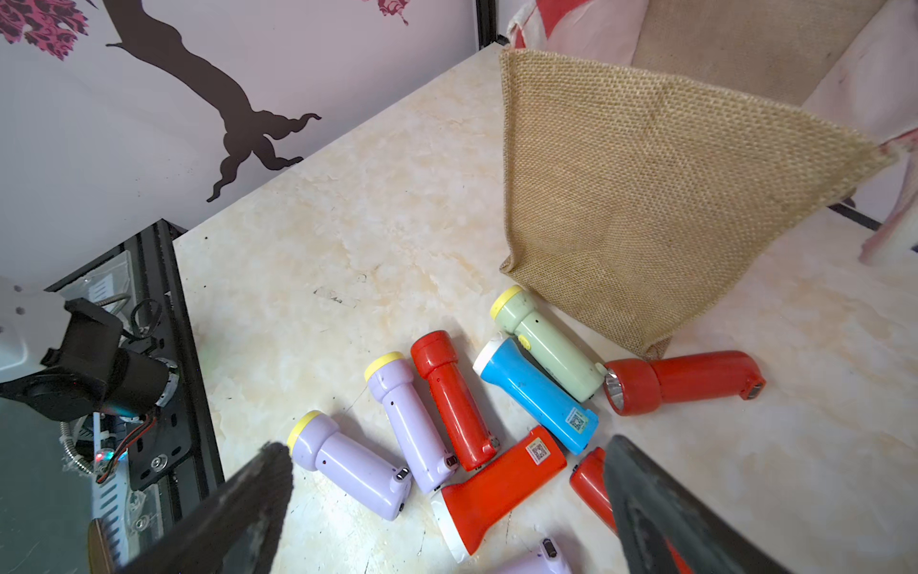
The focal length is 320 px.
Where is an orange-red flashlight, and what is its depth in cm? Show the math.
Position in the image: (497, 478)
Endpoints: (441, 532), (562, 452)
Apparent size = sqrt((562 - 441)**2 + (532 - 452)**2) = 145 px
Real size ~ 11.5 cm
Depth = focal length * real size / apparent size = 320 * 11.5 / 145 = 25.4 cm
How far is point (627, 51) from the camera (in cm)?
35.1
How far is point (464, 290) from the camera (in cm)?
39.8
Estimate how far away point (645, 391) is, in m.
0.276
